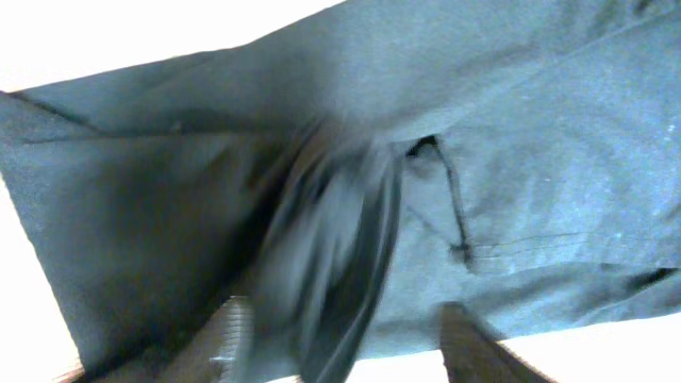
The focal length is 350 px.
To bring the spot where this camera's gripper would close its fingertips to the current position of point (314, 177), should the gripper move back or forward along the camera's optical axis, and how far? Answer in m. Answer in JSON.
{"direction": "forward", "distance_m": 0.081}

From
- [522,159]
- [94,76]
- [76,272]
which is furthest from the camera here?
[522,159]

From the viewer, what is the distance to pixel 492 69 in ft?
0.621

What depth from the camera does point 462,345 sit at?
70 millimetres

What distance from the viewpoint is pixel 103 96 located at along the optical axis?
0.159 m

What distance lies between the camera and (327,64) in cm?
17.3

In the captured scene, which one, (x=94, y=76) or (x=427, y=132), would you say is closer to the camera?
(x=94, y=76)

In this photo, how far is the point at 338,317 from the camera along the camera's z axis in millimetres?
207

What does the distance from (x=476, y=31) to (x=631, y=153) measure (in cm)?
14.1

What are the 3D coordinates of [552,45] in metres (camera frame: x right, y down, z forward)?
(0.117, -0.082, 0.191)

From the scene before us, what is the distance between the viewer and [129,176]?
0.566 ft

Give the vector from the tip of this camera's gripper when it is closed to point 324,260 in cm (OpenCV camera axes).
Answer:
(-0.9, 0.3, 9.3)

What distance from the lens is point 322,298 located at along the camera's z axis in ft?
0.649

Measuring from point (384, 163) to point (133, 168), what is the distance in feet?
0.421

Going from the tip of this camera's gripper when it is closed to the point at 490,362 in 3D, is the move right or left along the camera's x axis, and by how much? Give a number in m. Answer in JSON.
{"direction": "right", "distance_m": 0.027}

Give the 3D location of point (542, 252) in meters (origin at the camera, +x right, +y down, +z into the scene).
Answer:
(0.138, 0.041, 0.237)

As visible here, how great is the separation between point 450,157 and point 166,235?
0.536 ft

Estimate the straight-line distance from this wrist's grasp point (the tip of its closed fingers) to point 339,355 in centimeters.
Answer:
13.9

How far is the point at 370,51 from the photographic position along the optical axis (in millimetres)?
175

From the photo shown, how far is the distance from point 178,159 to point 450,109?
0.147m

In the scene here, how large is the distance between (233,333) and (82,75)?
14.5cm

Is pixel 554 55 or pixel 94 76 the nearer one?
pixel 94 76

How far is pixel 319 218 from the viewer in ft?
0.593

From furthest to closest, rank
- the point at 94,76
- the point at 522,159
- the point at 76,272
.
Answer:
the point at 522,159 > the point at 76,272 > the point at 94,76

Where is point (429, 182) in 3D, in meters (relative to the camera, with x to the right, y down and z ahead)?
(0.052, -0.006, 0.205)

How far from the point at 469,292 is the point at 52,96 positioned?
260 millimetres
